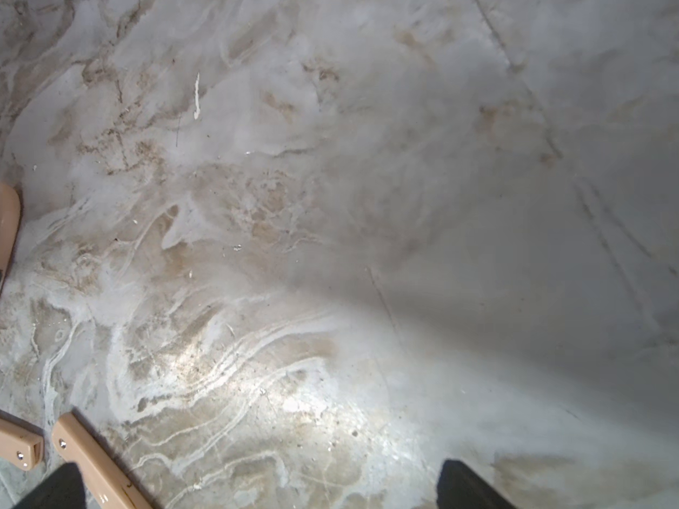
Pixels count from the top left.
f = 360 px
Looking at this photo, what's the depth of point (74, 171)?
Close to 17.2 cm.
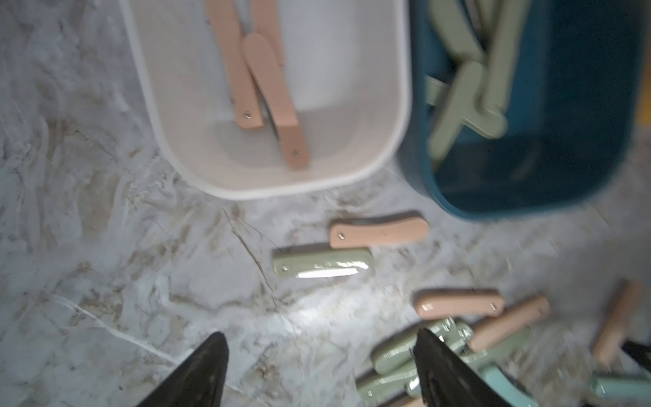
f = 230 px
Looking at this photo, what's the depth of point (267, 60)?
Close to 18.7 cm.
